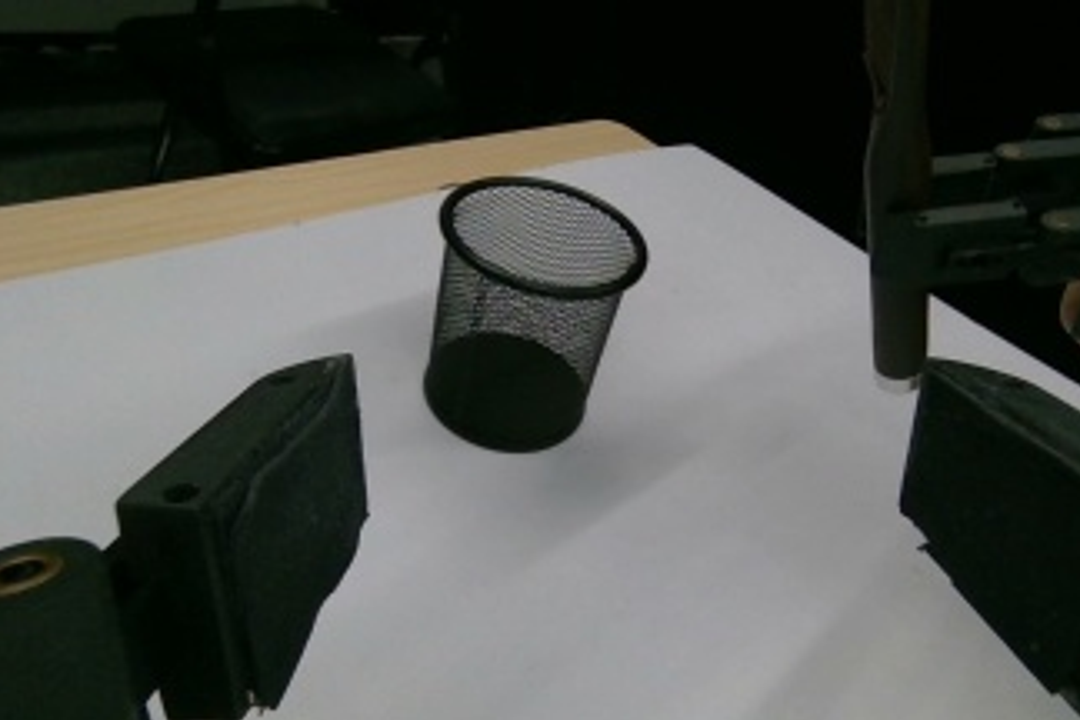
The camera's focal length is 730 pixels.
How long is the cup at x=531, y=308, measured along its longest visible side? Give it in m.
approx. 0.127 metres
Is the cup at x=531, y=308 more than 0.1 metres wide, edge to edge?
nope
